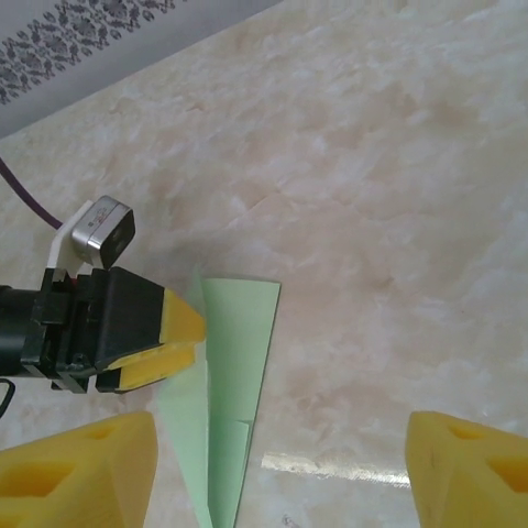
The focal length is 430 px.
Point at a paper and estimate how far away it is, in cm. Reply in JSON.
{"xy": [209, 400], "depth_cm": 31.0}
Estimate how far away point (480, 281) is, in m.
0.252
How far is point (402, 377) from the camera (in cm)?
25.1
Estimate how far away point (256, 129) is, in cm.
40.4
